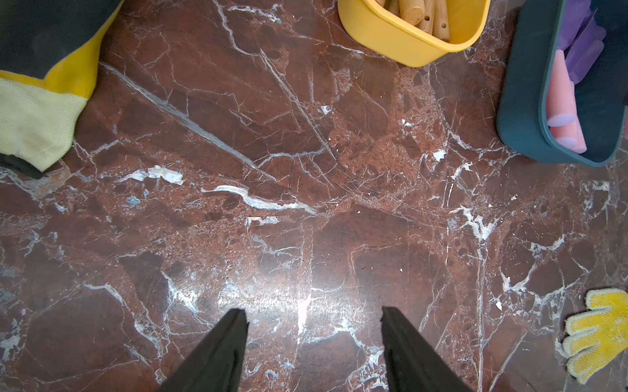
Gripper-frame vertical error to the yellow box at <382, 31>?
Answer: Up: 12.7 centimeters
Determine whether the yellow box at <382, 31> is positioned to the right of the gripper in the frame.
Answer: Yep
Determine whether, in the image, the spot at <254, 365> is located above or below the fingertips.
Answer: Below
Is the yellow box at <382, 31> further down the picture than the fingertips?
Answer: Nope
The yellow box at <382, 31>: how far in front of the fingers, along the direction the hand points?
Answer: Approximately 21.4 centimeters
